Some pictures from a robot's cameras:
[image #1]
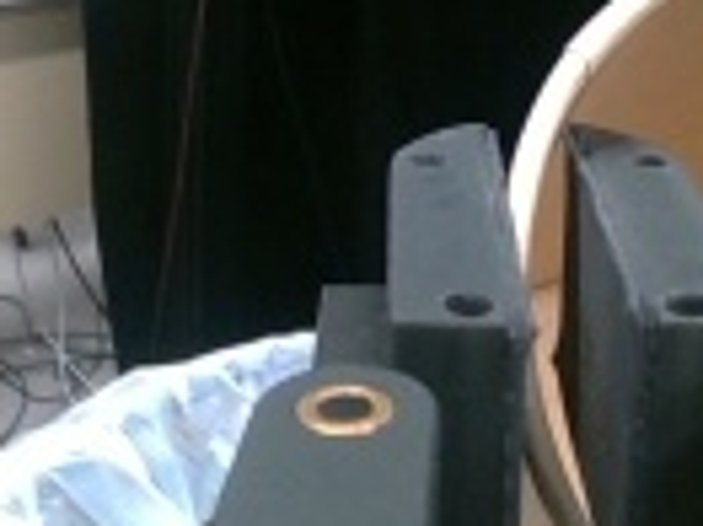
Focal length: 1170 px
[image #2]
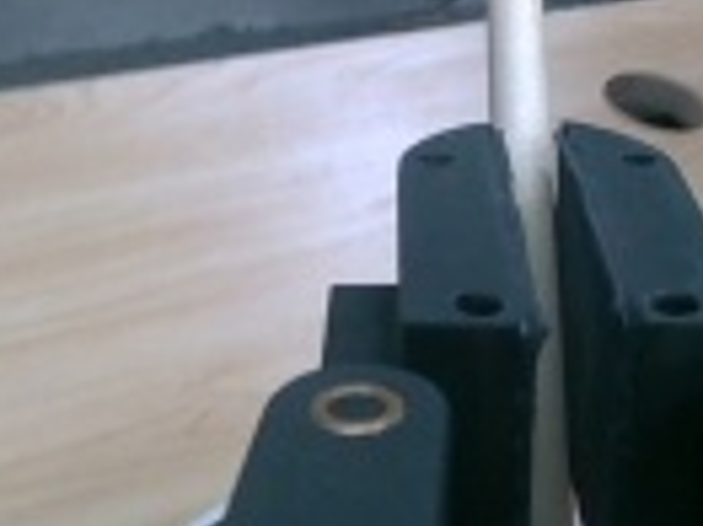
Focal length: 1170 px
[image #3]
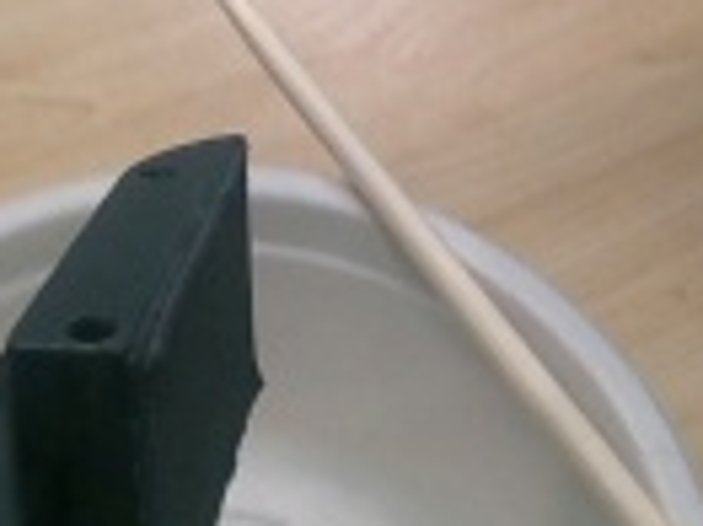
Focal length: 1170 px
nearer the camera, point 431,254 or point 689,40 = point 431,254
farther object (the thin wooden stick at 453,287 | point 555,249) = point 555,249
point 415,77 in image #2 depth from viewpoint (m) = 0.5
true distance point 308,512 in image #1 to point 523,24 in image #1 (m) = 1.3
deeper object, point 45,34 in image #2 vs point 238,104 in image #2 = point 45,34 in image #2
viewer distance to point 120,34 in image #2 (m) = 1.6
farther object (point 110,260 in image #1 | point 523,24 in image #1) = point 110,260 in image #1
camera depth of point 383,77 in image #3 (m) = 0.3
